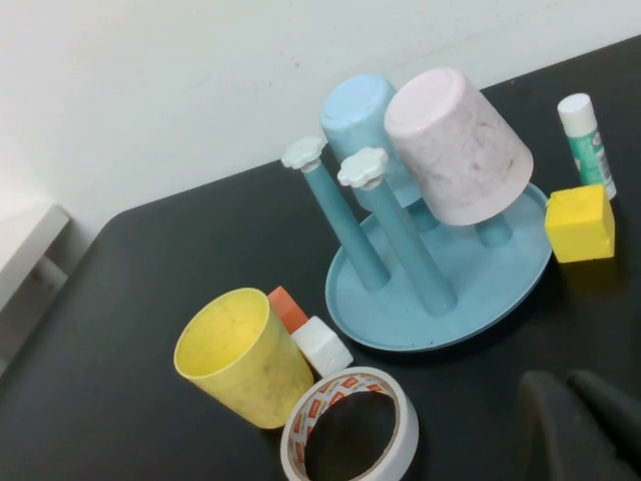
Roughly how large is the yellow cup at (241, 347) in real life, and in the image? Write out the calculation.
True span ≈ 9.0 cm
Opposite edges: (195, 315), (305, 391)
Span in the image = √((305 − 195)² + (391 − 315)²) = 134 px
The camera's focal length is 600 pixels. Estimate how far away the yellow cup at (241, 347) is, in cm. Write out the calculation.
Distance = focal length × true span ÷ span in the image = 600 × 9.0 ÷ 134 = 40.3 cm
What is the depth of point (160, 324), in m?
0.576
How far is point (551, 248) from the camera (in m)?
0.392
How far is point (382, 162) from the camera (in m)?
0.336
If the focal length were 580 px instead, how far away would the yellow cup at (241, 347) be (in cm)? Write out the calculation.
Distance = focal length × true span ÷ span in the image = 580 × 9.0 ÷ 134 = 39.0 cm
